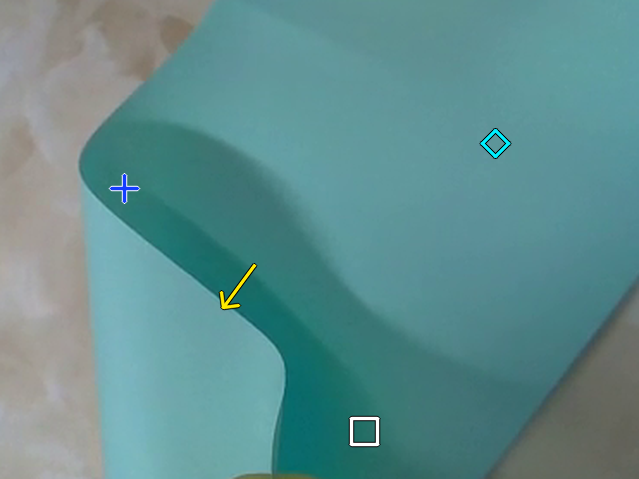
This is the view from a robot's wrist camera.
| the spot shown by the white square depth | 11 cm |
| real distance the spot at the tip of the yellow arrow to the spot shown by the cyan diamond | 5 cm |
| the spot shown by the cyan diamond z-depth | 11 cm |
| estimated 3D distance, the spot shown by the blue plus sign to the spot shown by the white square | 7 cm |
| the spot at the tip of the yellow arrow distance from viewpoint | 12 cm |
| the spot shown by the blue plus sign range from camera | 14 cm |
